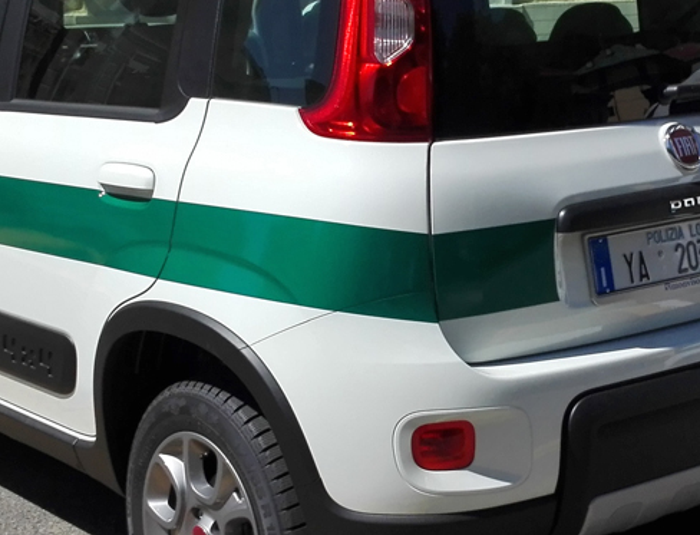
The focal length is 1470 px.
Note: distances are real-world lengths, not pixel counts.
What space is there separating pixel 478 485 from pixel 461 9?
0.93 m

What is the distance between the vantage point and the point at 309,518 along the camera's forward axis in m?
2.93

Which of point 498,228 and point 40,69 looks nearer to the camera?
point 498,228

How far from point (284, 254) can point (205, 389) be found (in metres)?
0.42

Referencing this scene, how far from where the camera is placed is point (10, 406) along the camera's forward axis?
3.75 meters

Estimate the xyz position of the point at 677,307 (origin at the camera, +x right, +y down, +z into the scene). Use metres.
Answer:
(0.69, 0.08, 3.13)

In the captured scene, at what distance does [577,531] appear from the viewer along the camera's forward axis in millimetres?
2999

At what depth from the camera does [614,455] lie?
9.76 ft

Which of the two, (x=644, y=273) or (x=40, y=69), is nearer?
(x=644, y=273)

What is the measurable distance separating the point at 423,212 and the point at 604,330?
500 mm

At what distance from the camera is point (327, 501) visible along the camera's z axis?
9.48 ft

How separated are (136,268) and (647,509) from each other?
1200 millimetres

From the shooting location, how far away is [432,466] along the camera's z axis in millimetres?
2831

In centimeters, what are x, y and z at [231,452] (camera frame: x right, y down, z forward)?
(-25, 38, 304)

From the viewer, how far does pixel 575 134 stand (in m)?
2.99

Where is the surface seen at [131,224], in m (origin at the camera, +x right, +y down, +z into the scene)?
(-0.48, -0.09, 3.22)

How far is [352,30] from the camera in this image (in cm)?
286

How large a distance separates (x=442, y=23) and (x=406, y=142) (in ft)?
0.85

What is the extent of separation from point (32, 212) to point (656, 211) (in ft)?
4.81

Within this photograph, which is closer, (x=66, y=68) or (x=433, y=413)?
(x=433, y=413)

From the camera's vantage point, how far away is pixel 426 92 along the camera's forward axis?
2.84 m
